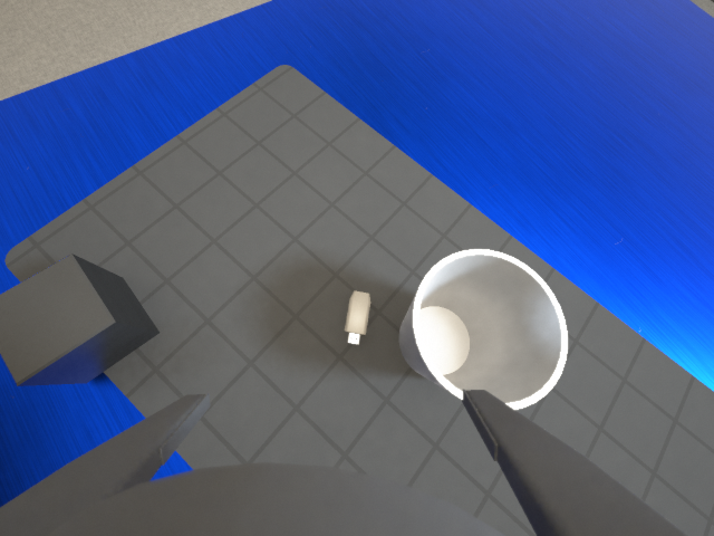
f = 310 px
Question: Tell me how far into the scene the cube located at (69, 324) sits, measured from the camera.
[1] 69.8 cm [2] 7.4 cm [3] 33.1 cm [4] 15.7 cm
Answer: 4

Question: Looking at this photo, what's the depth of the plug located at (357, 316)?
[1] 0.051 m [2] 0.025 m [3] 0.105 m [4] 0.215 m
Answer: 4

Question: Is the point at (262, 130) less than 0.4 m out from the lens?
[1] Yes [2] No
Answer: 1

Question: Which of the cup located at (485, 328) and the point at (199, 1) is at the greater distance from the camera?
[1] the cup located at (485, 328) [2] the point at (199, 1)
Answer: 2

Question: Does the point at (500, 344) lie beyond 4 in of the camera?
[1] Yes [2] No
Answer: 1

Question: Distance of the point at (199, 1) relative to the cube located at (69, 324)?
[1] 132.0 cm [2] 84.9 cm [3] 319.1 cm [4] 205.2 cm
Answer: 4

